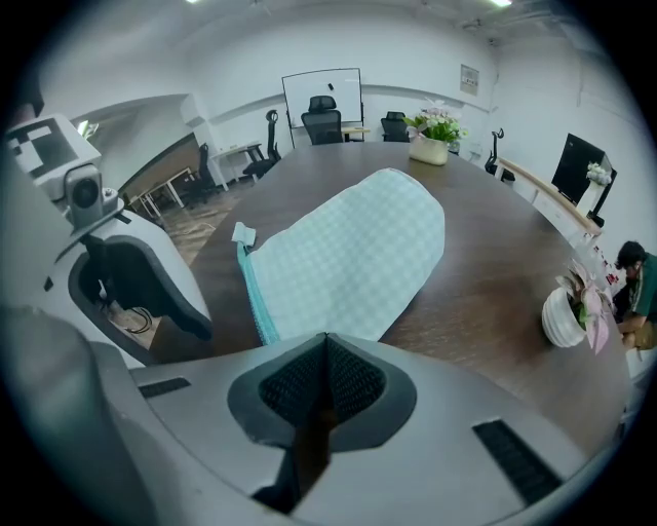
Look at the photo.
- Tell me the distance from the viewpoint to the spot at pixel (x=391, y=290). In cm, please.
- 11.4 cm
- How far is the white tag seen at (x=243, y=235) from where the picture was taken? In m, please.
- 0.193 m
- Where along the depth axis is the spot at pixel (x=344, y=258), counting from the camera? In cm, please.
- 13.3 cm
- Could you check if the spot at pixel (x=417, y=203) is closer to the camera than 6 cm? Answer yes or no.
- no
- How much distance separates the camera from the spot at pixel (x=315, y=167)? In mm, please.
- 413 mm
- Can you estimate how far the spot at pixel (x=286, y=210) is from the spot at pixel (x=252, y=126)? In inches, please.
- 142.1 in
